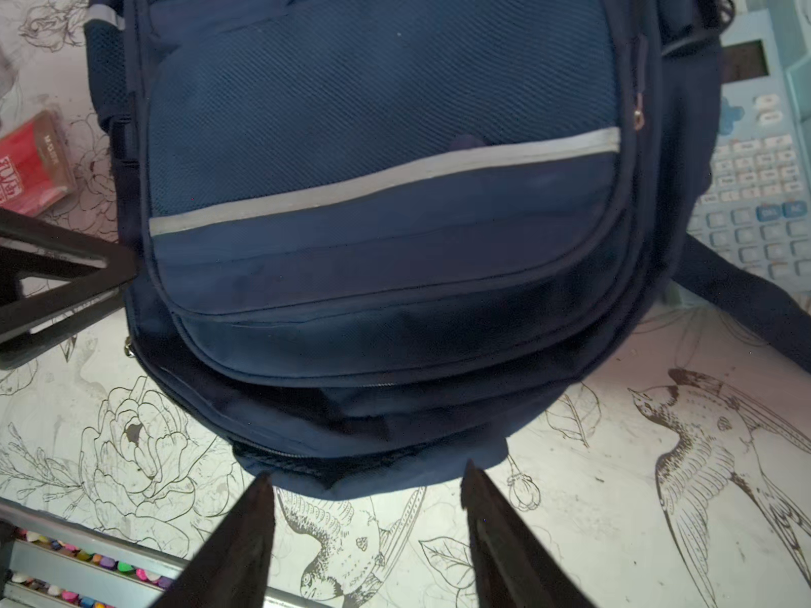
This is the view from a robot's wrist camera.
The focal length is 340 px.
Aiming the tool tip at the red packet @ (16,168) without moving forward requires 29.1 centimetres left and 4.8 centimetres up.
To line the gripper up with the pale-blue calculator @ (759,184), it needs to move 22.8 centimetres right.
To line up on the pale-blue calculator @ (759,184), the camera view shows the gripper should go up.
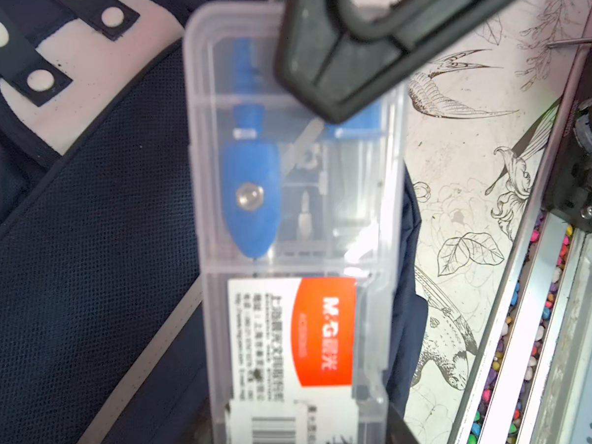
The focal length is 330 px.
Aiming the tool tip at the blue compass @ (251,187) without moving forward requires 0.8 centimetres left and 6.5 centimetres up.
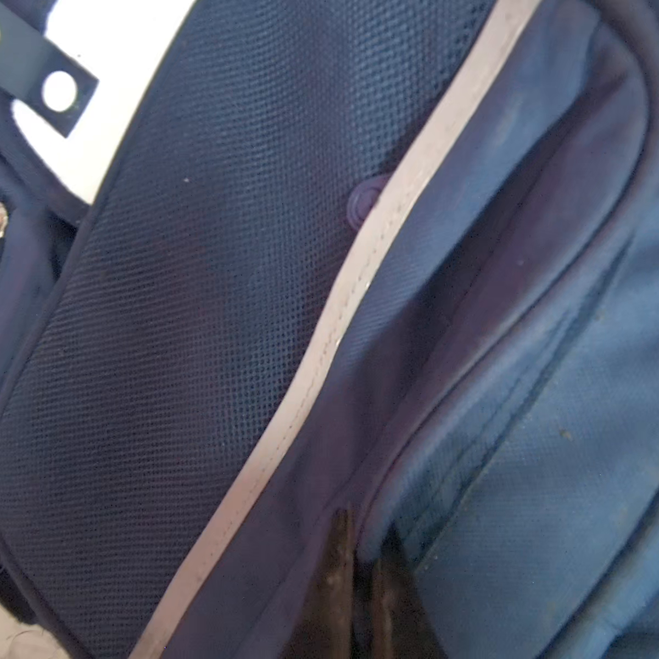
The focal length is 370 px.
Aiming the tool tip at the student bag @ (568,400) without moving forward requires 4.5 centimetres right and 3.8 centimetres up.
